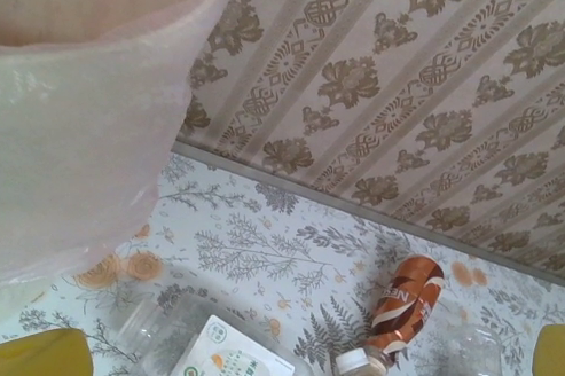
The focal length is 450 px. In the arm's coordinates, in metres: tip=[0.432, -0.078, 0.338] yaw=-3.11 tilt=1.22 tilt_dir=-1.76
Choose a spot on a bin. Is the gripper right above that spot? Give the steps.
Bin: pixel (60, 138)
Spot straight below the gripper: below the image
Gap right in the image ≈ -0.065 m
Gap up in the image ≈ 0.065 m
Image right, in the arm's axes = (cos(yaw), sin(yaw)) = (cos(-3.11), sin(-3.11)) = (-1.000, -0.032)
Image up, in the arm's axes = (-sin(yaw), cos(yaw)) = (0.032, -1.000)
Move = gap right × image right + gap up × image up = -0.065 × (-1.000, -0.032) + 0.065 × (0.032, -1.000) = (0.067, -0.063) m
Target = tip + move = (0.432, -0.078) + (0.067, -0.063) = (0.499, -0.141) m
Length of the move = √(0.067² + (-0.063)²) = 0.092 m
Lined up (within 0.02 m)? 0.092 ≥ 0.02, so no
